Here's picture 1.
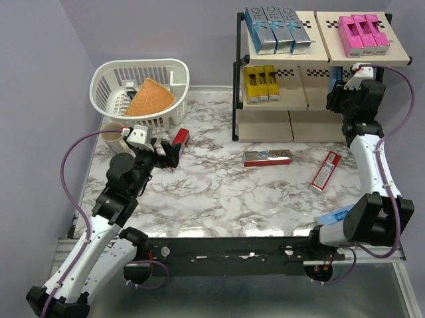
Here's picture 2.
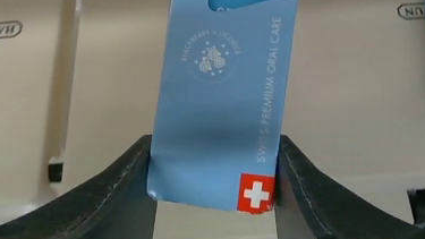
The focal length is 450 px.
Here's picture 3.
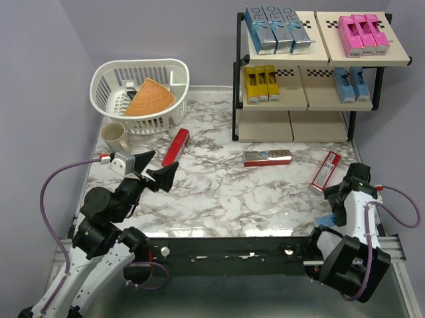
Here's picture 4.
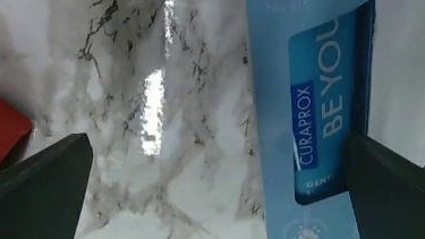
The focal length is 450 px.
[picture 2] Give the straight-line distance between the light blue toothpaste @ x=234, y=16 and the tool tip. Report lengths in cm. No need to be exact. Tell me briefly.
Measured at the fingertips, my distance to the light blue toothpaste @ x=234, y=16 is 5 cm.

